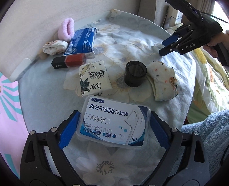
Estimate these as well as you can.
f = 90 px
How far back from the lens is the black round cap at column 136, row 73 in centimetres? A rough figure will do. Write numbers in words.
fourteen centimetres

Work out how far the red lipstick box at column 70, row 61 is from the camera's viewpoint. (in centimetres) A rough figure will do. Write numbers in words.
eighteen centimetres

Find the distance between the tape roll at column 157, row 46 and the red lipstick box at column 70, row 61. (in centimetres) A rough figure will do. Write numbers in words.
twenty-five centimetres

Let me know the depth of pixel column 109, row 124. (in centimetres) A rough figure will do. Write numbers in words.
eleven centimetres

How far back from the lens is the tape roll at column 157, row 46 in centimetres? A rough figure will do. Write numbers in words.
twenty-two centimetres

